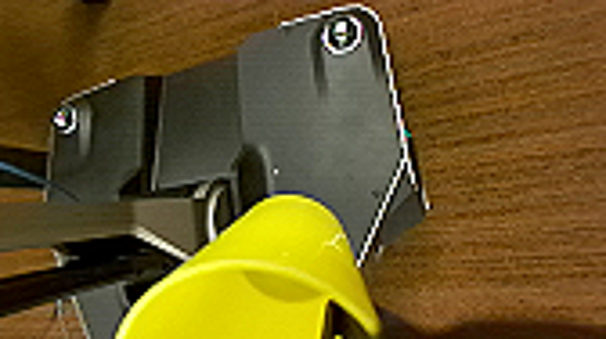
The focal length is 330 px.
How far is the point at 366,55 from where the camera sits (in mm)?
456

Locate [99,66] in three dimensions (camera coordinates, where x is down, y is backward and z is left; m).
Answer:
(-0.279, -0.881, 0.549)

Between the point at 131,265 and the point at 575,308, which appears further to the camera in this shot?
the point at 575,308

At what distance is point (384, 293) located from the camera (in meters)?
0.673

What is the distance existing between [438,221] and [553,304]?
0.264 metres

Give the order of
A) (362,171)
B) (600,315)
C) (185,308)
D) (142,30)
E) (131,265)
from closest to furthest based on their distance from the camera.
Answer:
(185,308)
(131,265)
(362,171)
(600,315)
(142,30)

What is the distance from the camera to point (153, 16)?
83.6 centimetres

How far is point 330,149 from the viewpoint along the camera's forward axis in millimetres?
447

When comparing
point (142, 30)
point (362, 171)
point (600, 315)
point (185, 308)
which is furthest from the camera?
point (142, 30)

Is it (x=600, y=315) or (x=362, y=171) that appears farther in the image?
(x=600, y=315)

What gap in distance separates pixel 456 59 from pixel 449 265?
1.231ft

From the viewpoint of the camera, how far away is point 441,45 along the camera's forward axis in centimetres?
59.2

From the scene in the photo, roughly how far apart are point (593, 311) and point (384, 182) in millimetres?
492

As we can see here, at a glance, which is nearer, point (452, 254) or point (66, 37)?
point (452, 254)

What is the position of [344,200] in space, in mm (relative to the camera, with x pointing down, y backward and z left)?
(40, -425, -55)

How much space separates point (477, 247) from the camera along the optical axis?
1.906 ft

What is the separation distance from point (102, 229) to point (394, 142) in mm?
334

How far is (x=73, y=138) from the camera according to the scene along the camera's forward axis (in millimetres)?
615

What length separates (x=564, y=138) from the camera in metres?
0.588

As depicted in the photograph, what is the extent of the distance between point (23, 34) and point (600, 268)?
162.9 cm

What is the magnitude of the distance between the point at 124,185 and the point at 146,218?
0.278 meters

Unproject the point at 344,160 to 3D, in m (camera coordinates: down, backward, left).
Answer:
(-0.012, -0.437, -0.057)

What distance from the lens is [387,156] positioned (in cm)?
42.1
